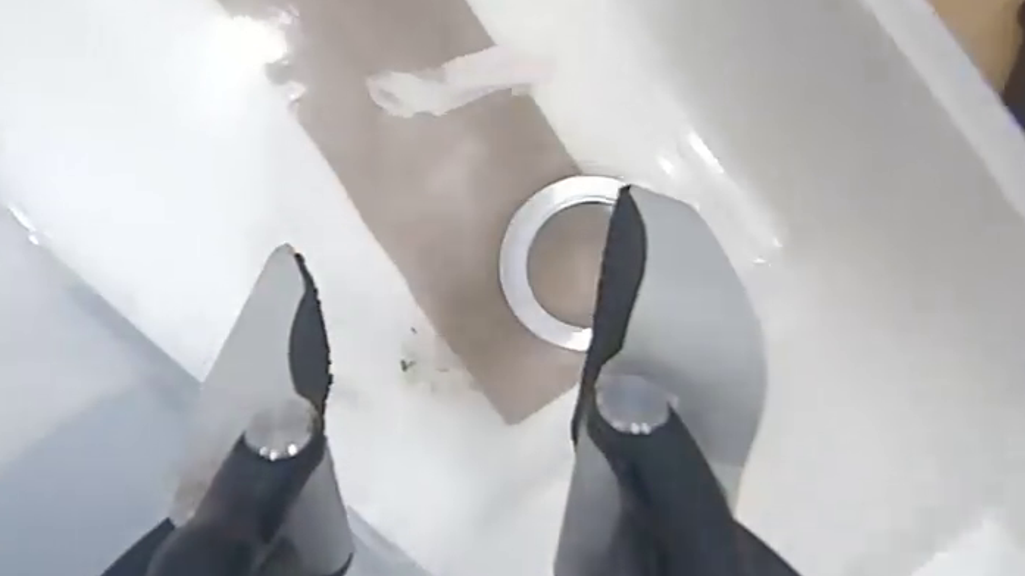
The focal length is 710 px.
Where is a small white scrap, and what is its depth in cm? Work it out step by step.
Pixel: (465, 84)
Endpoints: (375, 103), (543, 62)
Size in the image = √((543 - 375)² + (103 - 62)²) = 173 px
Physical size ≈ 4.9 cm
Distance = focal length · physical size / size in the image = 710 · 4.9 / 173 = 20.1 cm
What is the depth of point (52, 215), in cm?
20.5
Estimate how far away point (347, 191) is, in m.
0.205
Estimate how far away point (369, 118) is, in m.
0.202
